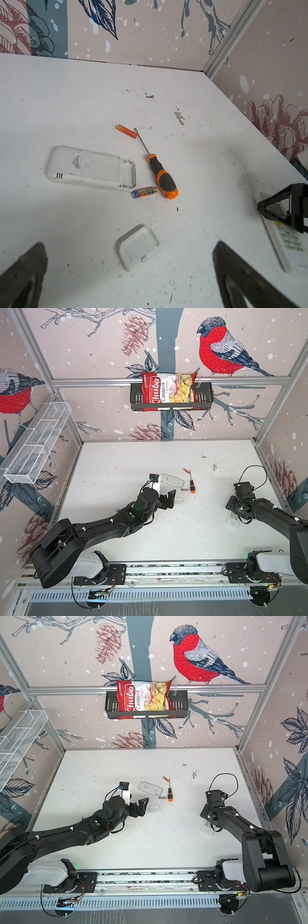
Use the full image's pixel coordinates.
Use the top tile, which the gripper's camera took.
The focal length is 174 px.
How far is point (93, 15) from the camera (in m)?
0.438
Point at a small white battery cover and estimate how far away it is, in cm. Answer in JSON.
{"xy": [138, 246], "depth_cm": 22.9}
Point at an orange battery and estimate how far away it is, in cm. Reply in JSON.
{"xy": [126, 131], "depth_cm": 34.3}
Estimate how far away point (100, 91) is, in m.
0.406
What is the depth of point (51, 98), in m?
0.343
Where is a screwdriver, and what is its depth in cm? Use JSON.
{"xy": [162, 175], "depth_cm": 28.7}
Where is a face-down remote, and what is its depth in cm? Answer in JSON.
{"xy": [88, 168], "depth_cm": 25.8}
